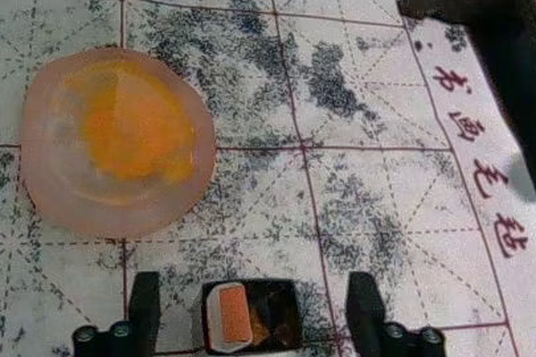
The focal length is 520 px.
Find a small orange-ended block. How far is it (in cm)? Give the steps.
Location: (237, 331)
Edges: (233, 288), (238, 342)
Span in the image = √((238 - 233)² + (342 - 288)²) = 54 px
Actual span ≈ 1.9 cm
Depth = focal length · actual span / span in the image = 520 · 1.9 / 54 = 18.3 cm
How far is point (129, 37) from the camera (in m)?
0.302
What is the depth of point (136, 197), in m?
0.242
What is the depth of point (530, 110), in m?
0.353
